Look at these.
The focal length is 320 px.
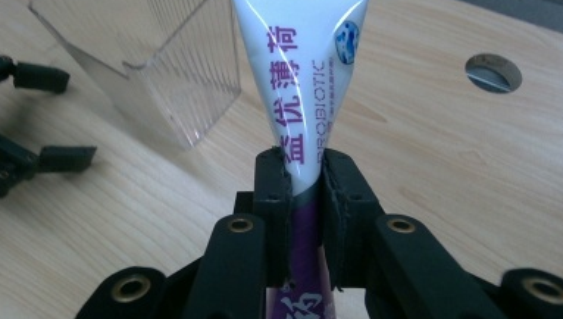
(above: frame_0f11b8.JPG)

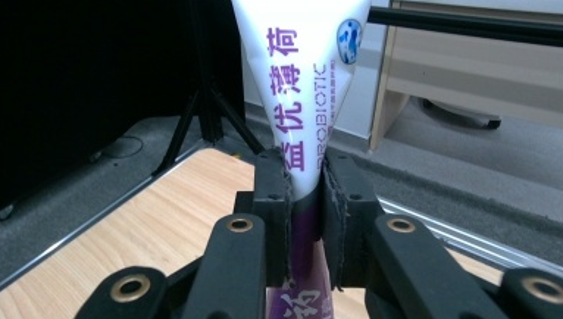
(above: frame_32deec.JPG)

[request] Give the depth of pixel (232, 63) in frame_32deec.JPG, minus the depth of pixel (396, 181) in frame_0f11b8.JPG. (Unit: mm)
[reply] 1213
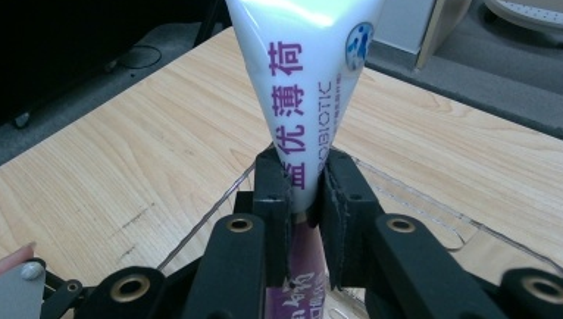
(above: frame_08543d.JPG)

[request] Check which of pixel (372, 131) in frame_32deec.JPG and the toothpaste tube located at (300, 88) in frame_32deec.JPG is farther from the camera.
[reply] pixel (372, 131) in frame_32deec.JPG
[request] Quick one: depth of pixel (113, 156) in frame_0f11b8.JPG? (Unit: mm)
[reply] 270
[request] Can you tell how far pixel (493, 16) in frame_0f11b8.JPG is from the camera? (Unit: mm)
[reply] 339
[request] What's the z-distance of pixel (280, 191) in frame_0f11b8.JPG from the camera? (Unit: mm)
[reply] 80
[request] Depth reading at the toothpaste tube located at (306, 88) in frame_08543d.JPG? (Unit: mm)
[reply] 76
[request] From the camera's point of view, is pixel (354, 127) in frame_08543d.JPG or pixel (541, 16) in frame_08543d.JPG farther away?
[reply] pixel (541, 16) in frame_08543d.JPG
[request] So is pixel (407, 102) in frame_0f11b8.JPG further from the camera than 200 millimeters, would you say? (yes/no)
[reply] yes
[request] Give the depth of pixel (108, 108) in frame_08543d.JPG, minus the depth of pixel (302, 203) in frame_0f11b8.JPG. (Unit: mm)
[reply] 236
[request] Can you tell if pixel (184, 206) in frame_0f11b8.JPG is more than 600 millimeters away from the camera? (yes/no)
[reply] no
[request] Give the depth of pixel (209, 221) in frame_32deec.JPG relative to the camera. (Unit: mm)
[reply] 445
